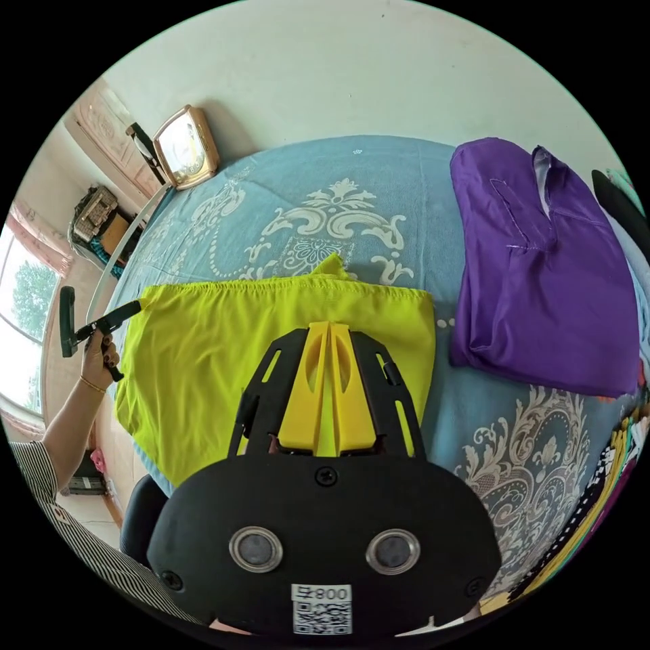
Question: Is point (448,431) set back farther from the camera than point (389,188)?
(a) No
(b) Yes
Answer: a

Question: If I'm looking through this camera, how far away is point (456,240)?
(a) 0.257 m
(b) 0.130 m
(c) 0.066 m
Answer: a

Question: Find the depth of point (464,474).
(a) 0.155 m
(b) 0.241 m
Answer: a

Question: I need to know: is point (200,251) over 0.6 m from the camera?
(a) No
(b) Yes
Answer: a

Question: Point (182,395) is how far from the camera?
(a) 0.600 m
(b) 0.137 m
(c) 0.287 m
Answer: c

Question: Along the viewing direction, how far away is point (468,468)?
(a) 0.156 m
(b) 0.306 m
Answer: a

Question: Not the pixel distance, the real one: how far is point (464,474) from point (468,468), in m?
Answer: 0.008 m.

